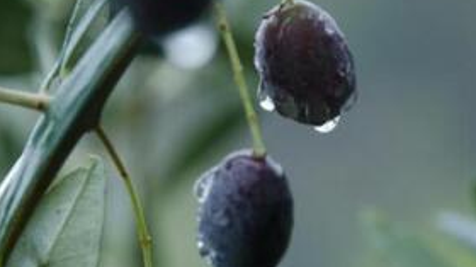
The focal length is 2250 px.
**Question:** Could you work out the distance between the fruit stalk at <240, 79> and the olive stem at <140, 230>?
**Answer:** 28mm.

